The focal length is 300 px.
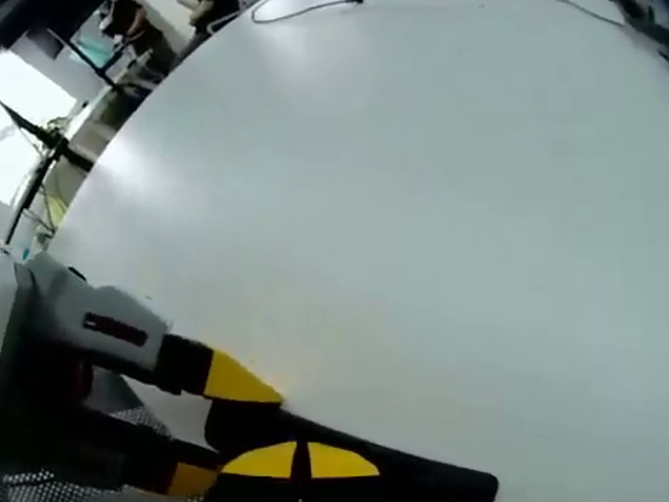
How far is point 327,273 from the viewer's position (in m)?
0.17

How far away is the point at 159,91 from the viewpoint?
20.87 inches

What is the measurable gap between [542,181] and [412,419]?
0.15 metres

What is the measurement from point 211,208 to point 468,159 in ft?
0.64

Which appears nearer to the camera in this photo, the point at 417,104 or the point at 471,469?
the point at 471,469

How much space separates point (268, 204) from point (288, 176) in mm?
27

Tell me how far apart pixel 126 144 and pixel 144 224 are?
1.009 feet

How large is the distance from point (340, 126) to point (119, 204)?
30.0 cm

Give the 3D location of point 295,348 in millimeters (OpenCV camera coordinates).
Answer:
(-20, 51, 152)

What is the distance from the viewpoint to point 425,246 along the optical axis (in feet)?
0.51

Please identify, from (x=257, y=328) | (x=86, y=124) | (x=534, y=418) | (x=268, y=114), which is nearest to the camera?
(x=534, y=418)

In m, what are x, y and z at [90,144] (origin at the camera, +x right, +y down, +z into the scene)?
(-1.502, -0.770, 1.378)

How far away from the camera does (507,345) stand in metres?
0.12

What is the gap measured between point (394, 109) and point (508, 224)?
127 mm

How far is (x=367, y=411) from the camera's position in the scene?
0.12 meters

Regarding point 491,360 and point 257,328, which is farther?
point 257,328

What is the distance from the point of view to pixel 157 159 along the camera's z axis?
331mm

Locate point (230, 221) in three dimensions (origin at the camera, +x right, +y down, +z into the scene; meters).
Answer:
(-0.077, -0.023, 0.215)

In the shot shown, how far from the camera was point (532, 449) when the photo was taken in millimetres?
91

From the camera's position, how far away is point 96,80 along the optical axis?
179.9cm

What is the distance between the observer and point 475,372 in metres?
0.12

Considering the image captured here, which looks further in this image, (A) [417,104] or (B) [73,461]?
(A) [417,104]

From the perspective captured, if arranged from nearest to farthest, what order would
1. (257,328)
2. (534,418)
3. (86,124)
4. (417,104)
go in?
(534,418)
(257,328)
(417,104)
(86,124)
